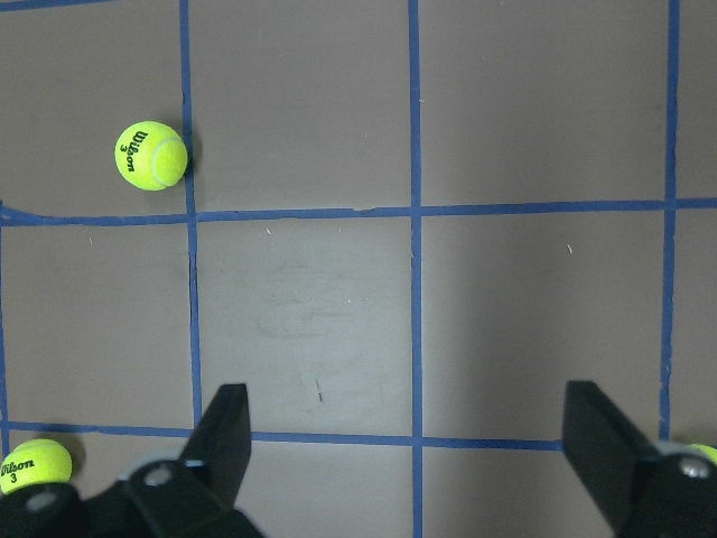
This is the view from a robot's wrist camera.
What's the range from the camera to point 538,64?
50.0 centimeters
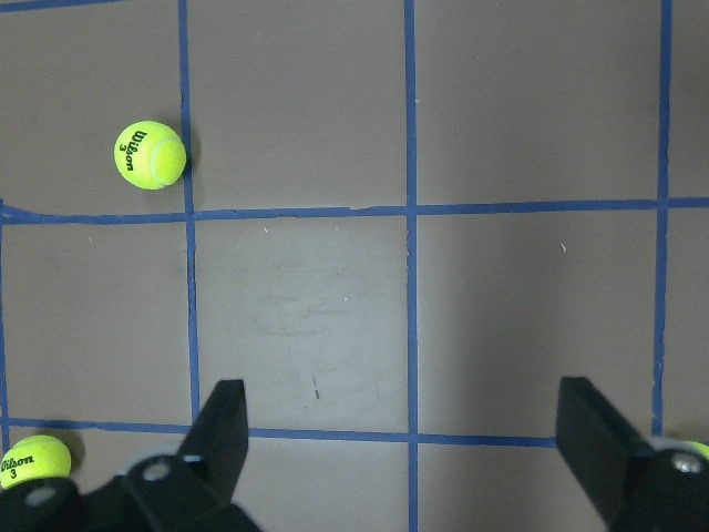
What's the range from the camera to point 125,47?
55.3 centimeters
